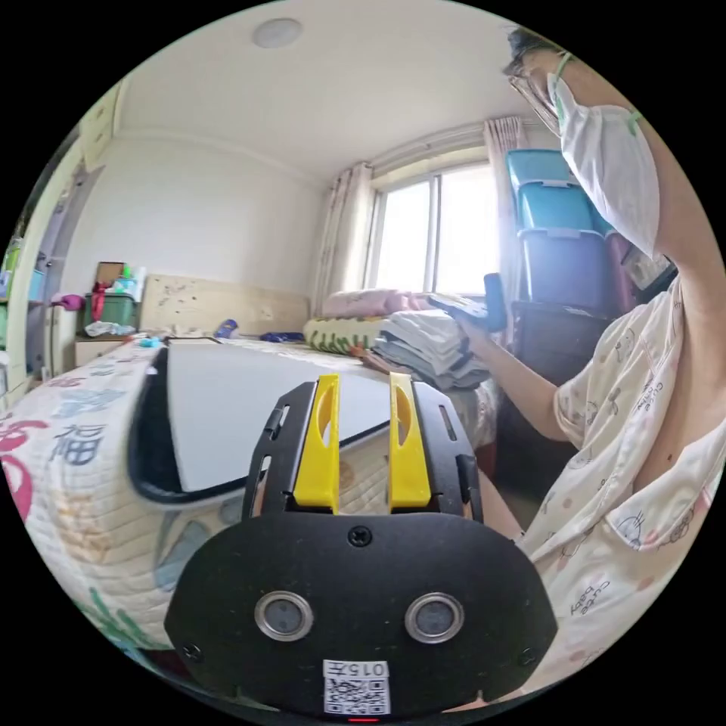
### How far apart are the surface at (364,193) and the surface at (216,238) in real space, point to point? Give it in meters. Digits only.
2.73

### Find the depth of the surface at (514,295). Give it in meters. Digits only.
1.74

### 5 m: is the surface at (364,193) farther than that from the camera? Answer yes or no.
no

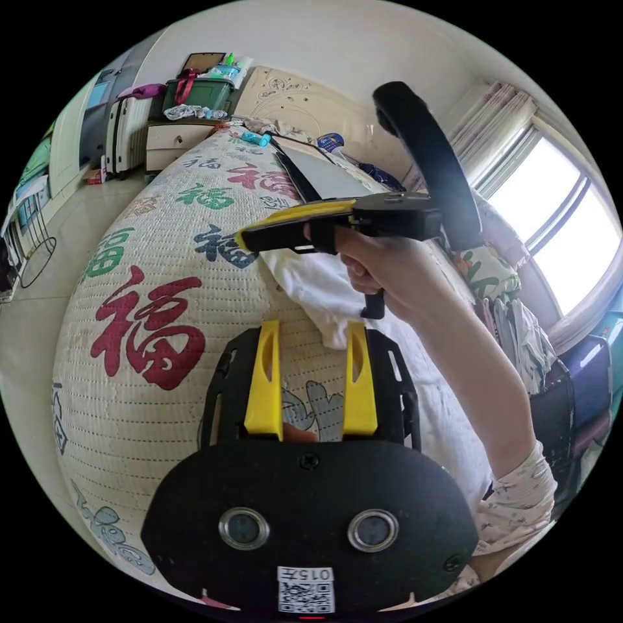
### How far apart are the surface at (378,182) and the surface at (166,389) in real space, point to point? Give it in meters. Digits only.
3.01

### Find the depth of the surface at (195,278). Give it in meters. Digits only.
0.25

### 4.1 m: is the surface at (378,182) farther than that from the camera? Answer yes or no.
no

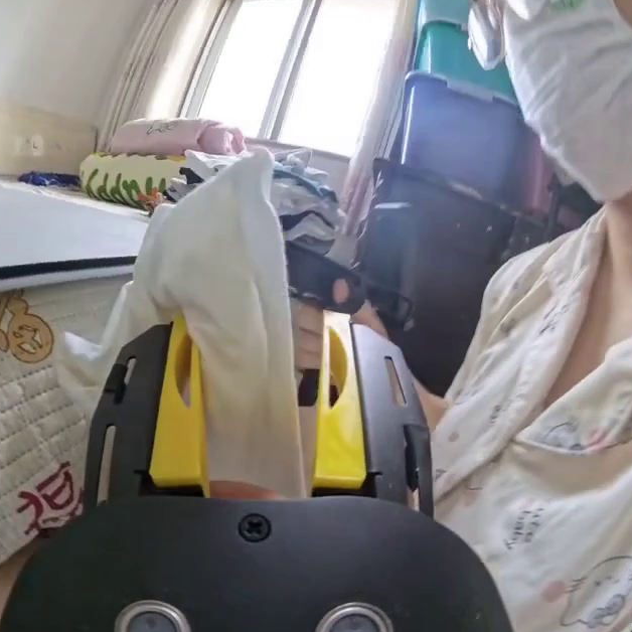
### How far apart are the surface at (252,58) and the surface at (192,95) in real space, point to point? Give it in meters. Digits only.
0.87

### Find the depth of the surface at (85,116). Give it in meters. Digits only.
2.24

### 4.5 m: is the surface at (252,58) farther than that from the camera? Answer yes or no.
no

